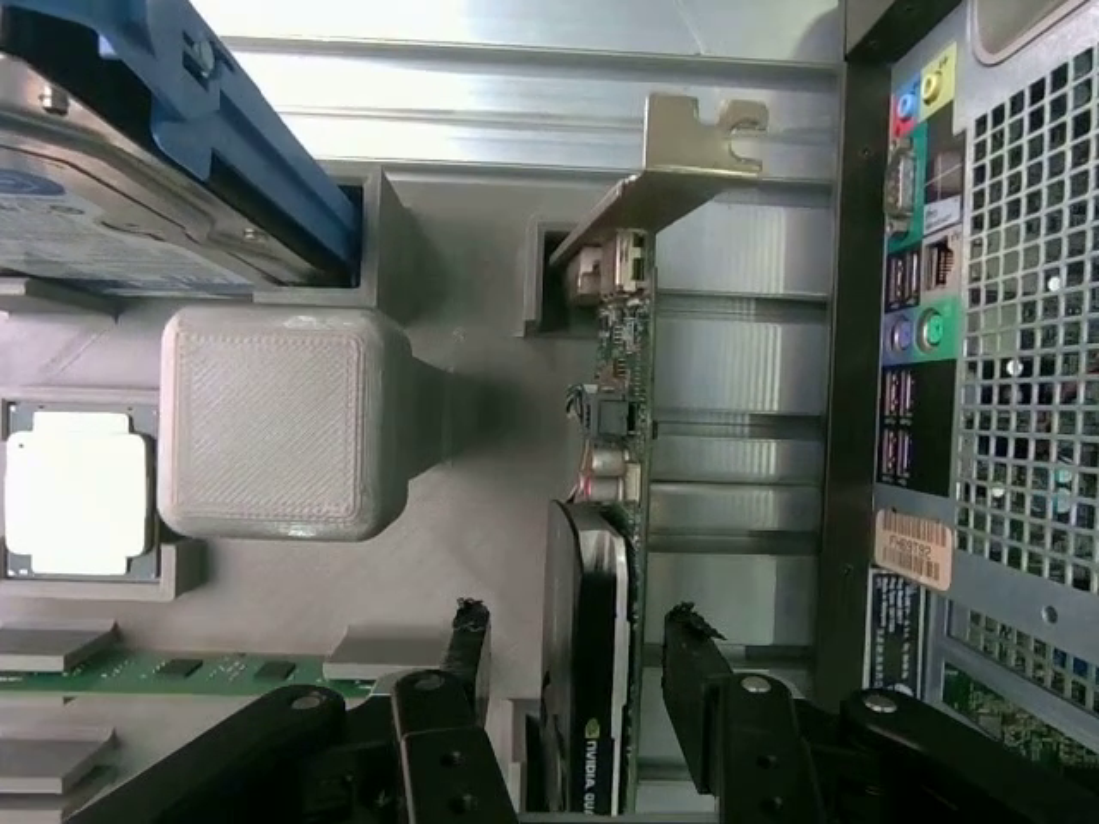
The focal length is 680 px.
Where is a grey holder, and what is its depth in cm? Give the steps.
Pixel: (273, 423)
Edge pixels: (289, 306), (289, 539)
Span in pixels = 539 - 306 = 233 px
Physical span: about 2.8 cm
Distance = focal length * physical span / span in pixels = 680 * 2.8 / 233 = 8.2 cm
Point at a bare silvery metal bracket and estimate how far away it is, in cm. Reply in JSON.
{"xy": [687, 146], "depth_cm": 10.2}
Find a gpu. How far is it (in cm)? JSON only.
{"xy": [615, 430], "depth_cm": 15.3}
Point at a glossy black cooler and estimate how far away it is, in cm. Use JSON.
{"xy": [584, 687], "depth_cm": 14.8}
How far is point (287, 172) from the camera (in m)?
0.14
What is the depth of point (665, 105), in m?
0.10
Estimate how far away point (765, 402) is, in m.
0.23
